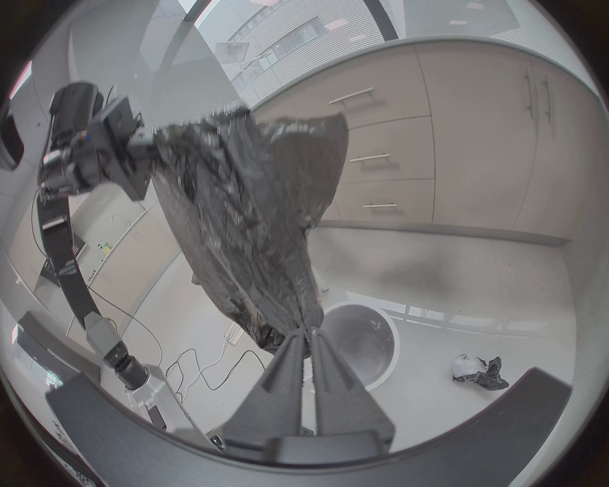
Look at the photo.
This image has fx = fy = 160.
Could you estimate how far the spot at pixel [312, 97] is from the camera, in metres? 0.453 metres
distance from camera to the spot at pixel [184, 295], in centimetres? 122.0 centimetres
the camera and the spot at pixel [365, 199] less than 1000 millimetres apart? yep
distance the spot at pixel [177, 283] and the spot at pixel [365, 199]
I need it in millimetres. 1826 millimetres
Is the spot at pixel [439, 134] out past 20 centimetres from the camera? yep
